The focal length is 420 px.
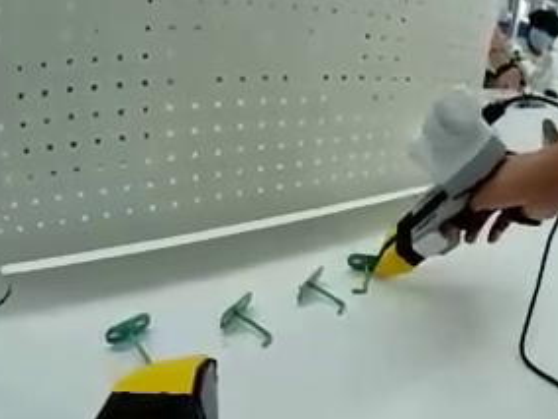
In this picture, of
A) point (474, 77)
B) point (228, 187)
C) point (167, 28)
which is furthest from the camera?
point (474, 77)

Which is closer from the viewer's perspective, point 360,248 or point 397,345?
point 397,345

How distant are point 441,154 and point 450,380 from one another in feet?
0.604

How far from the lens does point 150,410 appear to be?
0.293 ft

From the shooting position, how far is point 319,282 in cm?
41.5

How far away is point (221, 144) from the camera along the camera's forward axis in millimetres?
441

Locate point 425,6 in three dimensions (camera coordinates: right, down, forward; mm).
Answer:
(178, -263, 467)

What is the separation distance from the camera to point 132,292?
0.387 m

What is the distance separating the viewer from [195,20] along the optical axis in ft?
1.213

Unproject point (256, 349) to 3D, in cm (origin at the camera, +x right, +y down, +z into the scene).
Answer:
(-2.3, 11.3, 32.9)

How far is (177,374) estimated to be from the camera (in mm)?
105

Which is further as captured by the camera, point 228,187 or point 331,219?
point 331,219

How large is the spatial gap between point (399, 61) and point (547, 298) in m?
0.341

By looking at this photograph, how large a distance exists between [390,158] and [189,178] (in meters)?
0.279

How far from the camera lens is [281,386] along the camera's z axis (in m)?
0.295

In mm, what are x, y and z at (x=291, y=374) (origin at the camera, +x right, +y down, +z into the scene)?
(3, 127, 306)

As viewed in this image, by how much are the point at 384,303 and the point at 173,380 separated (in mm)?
309

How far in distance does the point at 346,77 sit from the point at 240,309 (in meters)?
0.290

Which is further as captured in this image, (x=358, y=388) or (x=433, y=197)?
(x=433, y=197)

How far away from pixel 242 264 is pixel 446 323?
0.214 meters

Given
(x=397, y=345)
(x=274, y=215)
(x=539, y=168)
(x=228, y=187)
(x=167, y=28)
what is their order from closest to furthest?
(x=539, y=168)
(x=397, y=345)
(x=167, y=28)
(x=228, y=187)
(x=274, y=215)

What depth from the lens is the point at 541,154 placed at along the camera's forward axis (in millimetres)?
279

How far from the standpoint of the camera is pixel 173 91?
39.4 centimetres
